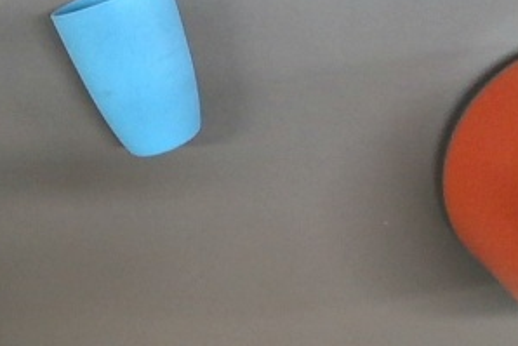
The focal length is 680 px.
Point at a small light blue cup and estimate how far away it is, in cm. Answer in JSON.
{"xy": [122, 33], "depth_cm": 39.8}
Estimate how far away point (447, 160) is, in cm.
47.1
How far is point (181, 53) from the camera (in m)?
0.418
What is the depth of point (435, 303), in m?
0.523
